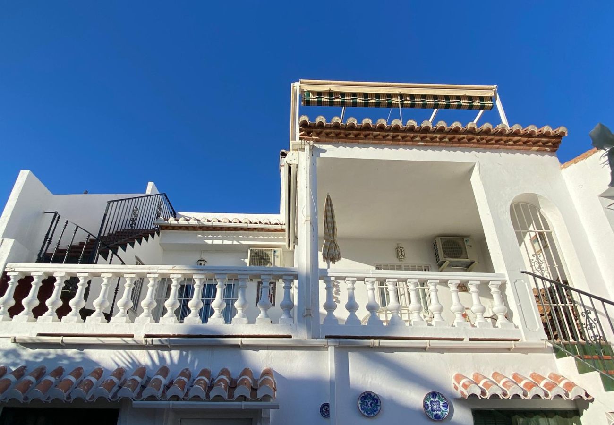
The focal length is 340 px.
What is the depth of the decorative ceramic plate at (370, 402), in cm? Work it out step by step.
Edge pixels: (369, 390), (369, 418)
Actual size ≈ 33.2 cm
Apparent size = 418 - 390 = 28 px
Distance from the camera = focal length * actual size / apparent size = 340 * 33.2 / 28 = 403.1 cm
